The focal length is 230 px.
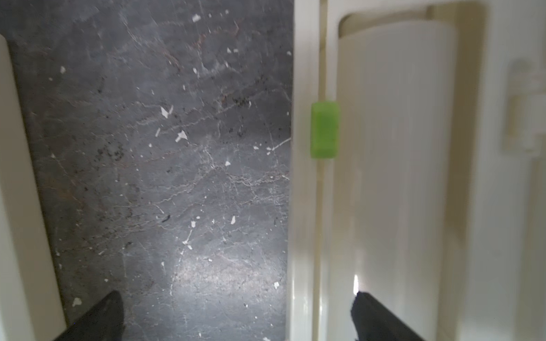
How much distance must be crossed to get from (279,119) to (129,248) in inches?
6.96

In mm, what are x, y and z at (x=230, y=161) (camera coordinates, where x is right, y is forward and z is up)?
(-36, 191, 7)

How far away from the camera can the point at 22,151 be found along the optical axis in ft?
0.641

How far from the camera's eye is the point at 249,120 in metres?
0.187

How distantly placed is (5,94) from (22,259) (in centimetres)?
14.2

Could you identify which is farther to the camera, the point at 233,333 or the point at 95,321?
the point at 233,333

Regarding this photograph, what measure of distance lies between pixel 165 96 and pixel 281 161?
112 millimetres

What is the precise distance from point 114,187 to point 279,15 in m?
0.199

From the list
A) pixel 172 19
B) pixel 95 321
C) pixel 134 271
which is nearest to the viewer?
pixel 95 321

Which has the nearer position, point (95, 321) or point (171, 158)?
point (95, 321)

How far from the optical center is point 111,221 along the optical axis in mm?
204

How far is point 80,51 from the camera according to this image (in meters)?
0.192

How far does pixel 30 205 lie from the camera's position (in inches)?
7.70

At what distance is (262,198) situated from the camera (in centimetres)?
19.1

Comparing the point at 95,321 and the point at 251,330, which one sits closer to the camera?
the point at 95,321

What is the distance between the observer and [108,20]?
0.618 feet

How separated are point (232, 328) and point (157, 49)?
0.773 ft

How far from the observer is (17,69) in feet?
0.652

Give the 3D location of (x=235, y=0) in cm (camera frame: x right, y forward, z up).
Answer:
(-3.0, 18.0, 12.5)

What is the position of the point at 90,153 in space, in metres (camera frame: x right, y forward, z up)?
(-0.172, 0.200, 0.015)

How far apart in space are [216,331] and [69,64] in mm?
266

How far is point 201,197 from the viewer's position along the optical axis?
0.195m

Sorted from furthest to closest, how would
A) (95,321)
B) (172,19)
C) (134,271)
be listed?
(134,271)
(172,19)
(95,321)
